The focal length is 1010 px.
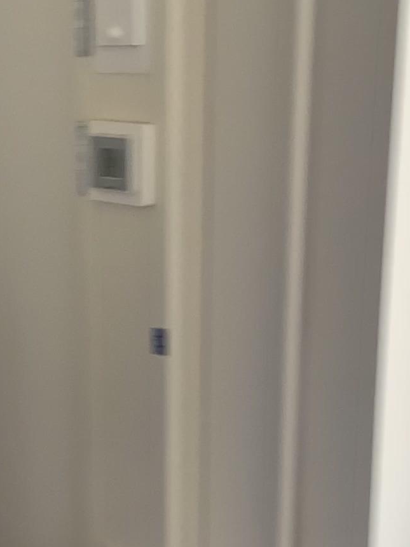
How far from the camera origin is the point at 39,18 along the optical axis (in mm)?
1201

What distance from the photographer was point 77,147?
119cm

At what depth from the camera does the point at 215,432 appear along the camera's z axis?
1.13 meters

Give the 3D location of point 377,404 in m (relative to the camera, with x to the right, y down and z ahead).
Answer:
(0.17, 0.13, 1.02)

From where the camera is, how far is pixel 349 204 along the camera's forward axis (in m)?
0.99

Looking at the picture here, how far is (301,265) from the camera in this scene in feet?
3.38

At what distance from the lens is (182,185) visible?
3.42ft

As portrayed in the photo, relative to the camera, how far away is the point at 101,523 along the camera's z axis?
1.20 meters

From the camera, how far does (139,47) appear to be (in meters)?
1.03

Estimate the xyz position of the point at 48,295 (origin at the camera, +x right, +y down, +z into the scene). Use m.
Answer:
(-0.20, 0.03, 1.28)

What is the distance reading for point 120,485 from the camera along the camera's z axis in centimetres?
116

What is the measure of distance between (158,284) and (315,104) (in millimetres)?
250

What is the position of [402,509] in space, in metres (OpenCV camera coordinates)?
(0.21, 0.25, 1.08)
